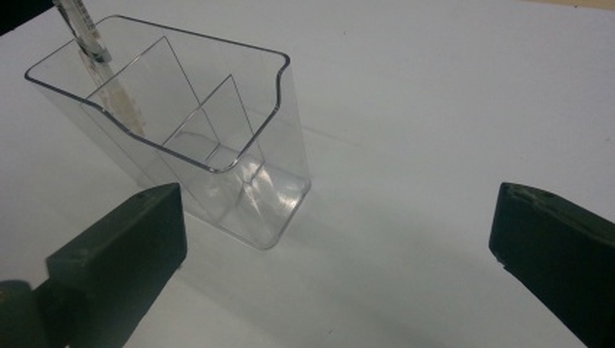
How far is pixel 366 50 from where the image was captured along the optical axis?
0.301 metres

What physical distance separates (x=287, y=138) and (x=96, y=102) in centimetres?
9.6

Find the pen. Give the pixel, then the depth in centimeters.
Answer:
(90, 44), 17.5 centimeters

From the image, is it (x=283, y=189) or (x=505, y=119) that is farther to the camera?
(x=505, y=119)

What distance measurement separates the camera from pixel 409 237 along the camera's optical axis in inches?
7.53

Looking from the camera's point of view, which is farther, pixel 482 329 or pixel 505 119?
pixel 505 119

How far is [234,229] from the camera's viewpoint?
186 millimetres

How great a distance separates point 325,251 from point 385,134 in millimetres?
103

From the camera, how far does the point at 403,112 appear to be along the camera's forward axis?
0.250 m

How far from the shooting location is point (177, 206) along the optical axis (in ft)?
0.272

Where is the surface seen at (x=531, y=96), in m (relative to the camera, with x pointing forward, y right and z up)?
(0.243, 0.175, 0.061)

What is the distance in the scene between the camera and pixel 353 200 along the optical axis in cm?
21.0

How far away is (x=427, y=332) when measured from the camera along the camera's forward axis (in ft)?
0.529

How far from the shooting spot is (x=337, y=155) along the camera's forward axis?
0.763 feet

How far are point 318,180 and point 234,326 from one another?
4.16 inches

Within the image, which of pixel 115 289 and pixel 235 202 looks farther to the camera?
pixel 235 202

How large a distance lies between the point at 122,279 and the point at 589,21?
1.318 feet

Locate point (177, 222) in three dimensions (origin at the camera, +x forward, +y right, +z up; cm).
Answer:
(8.3, -3.4, -1.3)
